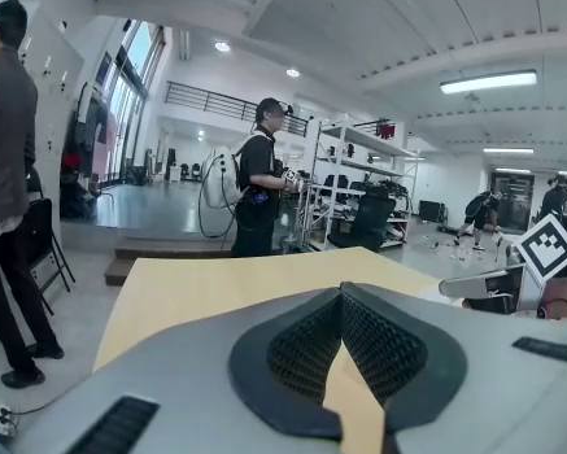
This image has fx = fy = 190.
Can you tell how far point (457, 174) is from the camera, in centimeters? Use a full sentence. The distance from the camera to point (457, 174) is 381.7 centimeters.
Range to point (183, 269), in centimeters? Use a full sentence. From where the picture was taken, point (183, 269) is about 62.7 centimeters away.
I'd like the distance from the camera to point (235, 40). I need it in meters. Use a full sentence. Relative to the camera, point (235, 40) sits at a depth of 1.722 meters.
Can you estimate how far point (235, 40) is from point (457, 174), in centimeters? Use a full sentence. The distance of point (457, 174) from point (235, 40) is about 580.6 centimeters.
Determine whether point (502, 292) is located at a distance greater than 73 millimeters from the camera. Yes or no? Yes
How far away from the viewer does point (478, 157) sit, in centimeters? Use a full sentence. The estimated depth of point (478, 157) from the camera is 324.0 centimeters.
